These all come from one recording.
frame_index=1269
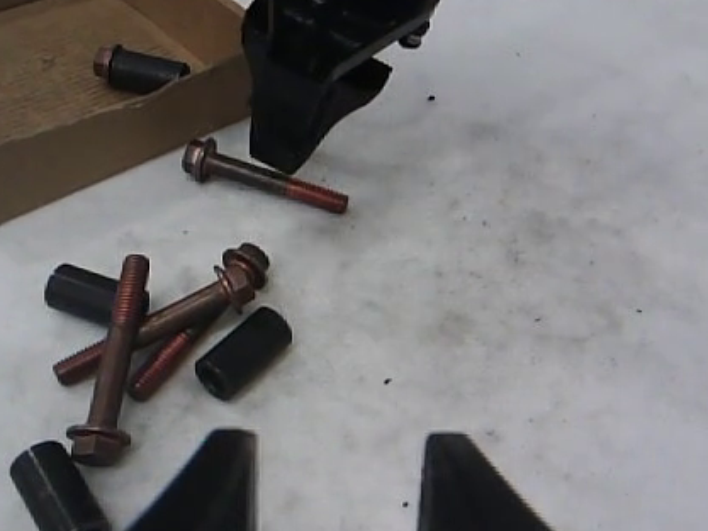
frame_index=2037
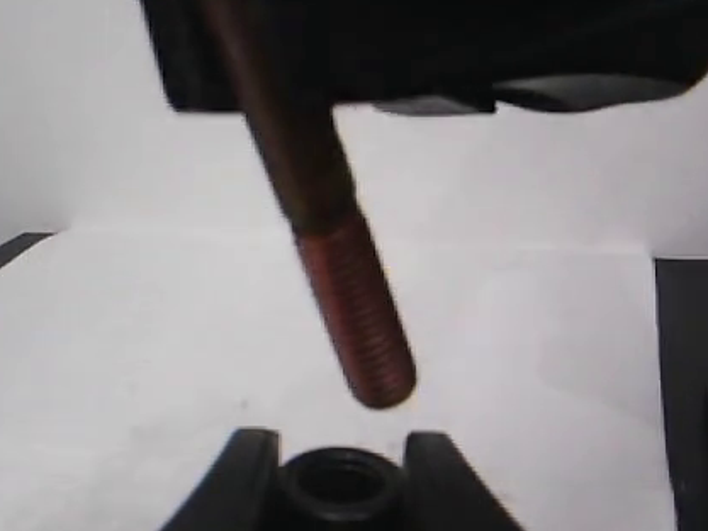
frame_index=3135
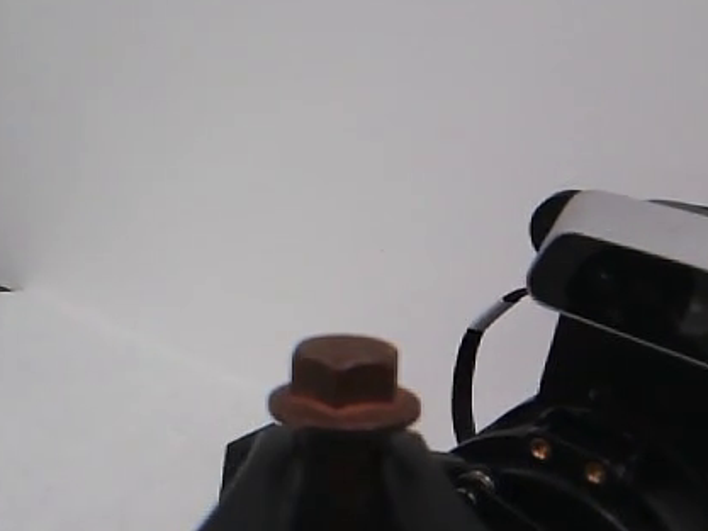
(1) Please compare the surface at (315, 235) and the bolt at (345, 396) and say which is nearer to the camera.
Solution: The bolt at (345, 396)
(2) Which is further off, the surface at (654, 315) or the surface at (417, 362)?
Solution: The surface at (417, 362)
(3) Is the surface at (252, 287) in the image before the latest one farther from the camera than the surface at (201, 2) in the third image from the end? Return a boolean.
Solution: True
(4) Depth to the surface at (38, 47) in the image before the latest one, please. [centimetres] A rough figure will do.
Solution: 80 centimetres
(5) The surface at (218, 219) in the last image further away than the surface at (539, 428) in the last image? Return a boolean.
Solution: True
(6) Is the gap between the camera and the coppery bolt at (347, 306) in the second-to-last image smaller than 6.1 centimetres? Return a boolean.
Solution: False
